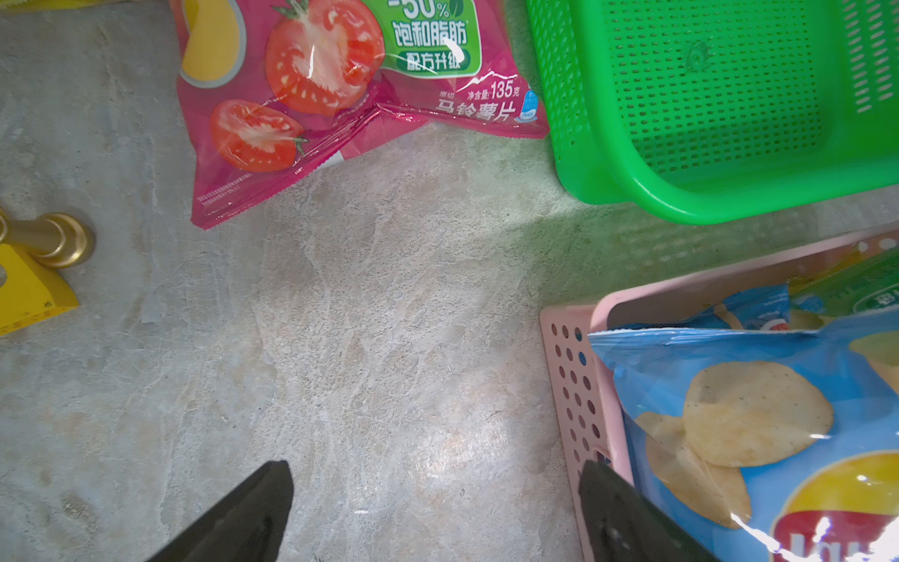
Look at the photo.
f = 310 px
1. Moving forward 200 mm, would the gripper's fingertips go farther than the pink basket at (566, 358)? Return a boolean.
True
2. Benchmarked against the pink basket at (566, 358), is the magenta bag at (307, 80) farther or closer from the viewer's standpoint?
Closer
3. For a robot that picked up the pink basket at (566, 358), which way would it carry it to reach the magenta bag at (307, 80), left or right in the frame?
Left
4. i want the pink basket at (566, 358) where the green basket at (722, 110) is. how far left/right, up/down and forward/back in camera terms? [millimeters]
Right by 171 mm, up by 197 mm, forward by 71 mm
